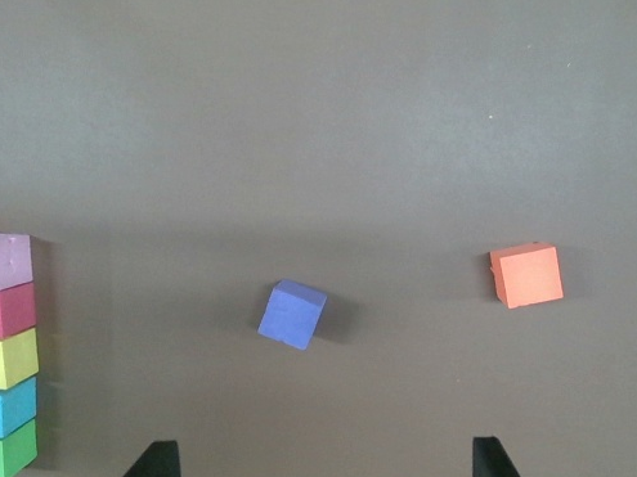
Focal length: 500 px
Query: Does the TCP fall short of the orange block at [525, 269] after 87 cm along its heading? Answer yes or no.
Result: no
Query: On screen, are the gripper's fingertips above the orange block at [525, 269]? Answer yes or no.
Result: no
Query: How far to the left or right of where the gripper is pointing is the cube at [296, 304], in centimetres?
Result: left by 6.0
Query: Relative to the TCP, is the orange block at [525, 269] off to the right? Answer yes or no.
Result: yes
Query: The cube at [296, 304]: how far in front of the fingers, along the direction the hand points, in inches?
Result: 16.3
